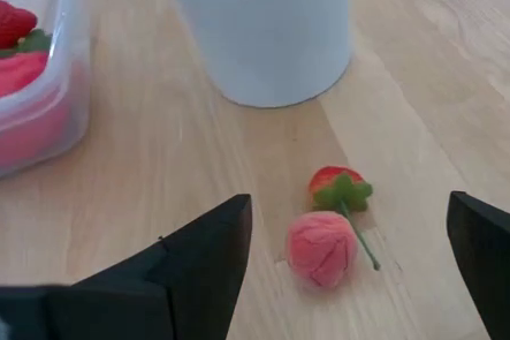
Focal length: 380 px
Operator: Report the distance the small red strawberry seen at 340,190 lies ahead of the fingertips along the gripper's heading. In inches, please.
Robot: Around 1.8 in to go.
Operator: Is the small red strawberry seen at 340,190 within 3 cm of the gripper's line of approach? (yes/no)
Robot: yes
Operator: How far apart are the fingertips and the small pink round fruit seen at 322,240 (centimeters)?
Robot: It's 3.5 cm.
